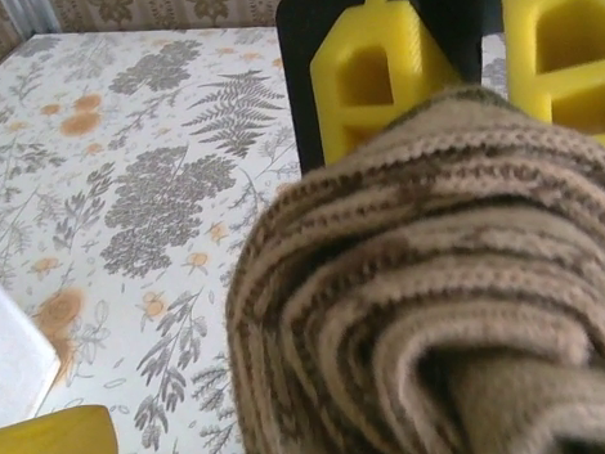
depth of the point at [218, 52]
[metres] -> It's about 0.60 metres away.
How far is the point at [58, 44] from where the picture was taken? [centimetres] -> 67 centimetres from the camera.
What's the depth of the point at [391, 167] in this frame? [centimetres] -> I'd say 6 centimetres.
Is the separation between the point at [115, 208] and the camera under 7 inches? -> No.
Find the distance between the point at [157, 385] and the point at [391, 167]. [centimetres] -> About 28 centimetres, straight-line.
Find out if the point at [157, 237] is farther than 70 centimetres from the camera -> No.
